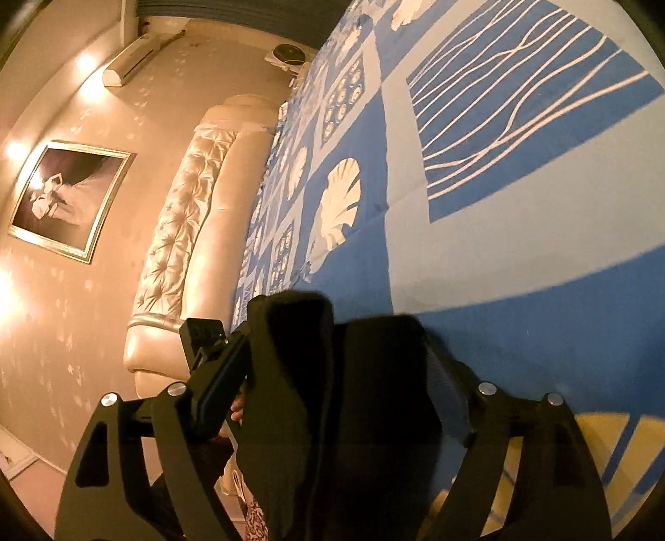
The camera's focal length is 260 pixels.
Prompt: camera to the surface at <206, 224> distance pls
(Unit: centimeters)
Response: 125.1 centimeters.

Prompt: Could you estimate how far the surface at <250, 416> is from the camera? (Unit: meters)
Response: 0.095 meters.

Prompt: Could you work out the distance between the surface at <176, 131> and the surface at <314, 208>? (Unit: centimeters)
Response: 195.0 centimeters.

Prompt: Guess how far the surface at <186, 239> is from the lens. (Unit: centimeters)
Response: 122.1 centimeters.

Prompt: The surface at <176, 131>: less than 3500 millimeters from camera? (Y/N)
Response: Y.

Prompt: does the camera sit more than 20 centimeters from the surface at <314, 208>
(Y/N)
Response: Y.

